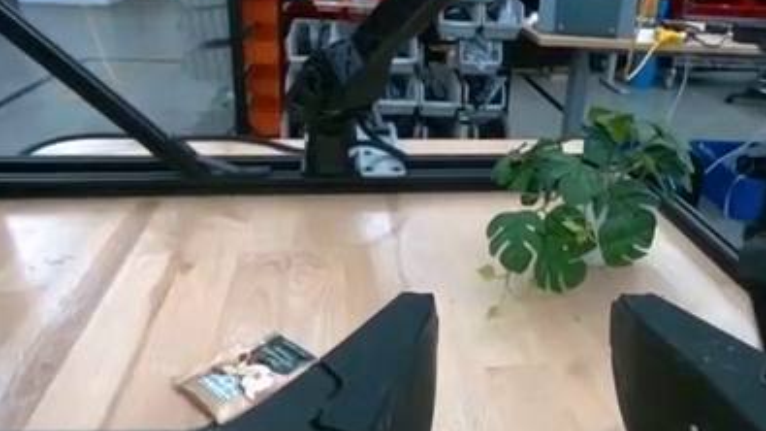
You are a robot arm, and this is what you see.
1. how far is the hand from the small leafy plant near x=590, y=193 at the finger tips
Give it in centimeters.
approx. 41.7 cm
